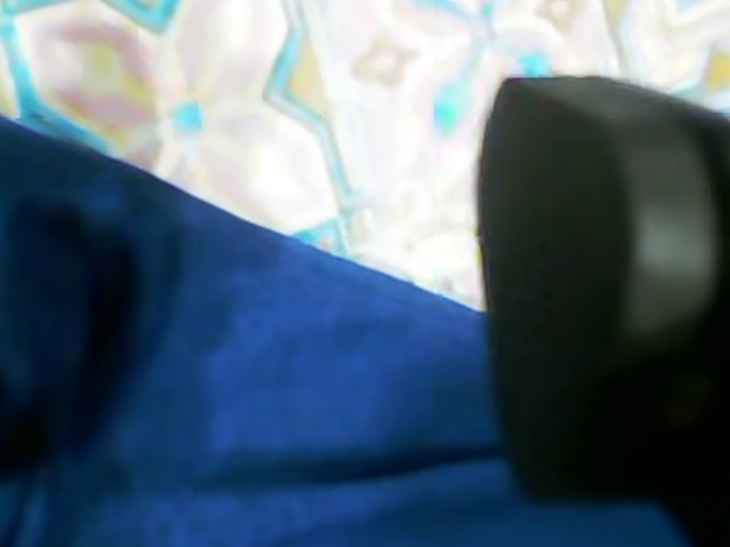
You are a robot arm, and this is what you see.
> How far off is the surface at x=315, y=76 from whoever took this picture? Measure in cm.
Looking through the camera, the surface at x=315, y=76 is about 23.9cm away.
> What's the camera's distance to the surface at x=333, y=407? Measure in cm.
In camera coordinates, the surface at x=333, y=407 has a depth of 22.5cm.
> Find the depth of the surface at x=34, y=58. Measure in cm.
The camera sees the surface at x=34, y=58 at a depth of 20.1cm.
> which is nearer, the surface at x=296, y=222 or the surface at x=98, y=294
Out of the surface at x=296, y=222 and the surface at x=98, y=294, closest to the camera is the surface at x=98, y=294.
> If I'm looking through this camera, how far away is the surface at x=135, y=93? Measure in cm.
Measured from the camera, the surface at x=135, y=93 is 21.3cm away.
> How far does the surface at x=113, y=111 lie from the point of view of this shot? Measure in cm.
The surface at x=113, y=111 lies at roughly 21.0cm from the camera.
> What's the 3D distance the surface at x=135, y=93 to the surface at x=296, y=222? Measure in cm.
The distance separating the surface at x=135, y=93 and the surface at x=296, y=222 is roughly 4.8cm.
